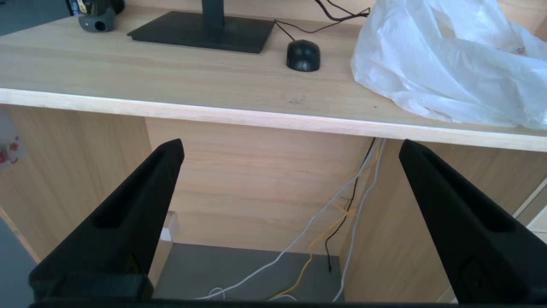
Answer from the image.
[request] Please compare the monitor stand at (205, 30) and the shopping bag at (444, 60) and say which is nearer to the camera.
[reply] the shopping bag
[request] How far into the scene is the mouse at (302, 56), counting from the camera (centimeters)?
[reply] 39.3 centimeters
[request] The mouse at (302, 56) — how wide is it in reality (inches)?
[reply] 1.9 inches
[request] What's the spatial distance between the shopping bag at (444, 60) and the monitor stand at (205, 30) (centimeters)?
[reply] 37.7 centimeters
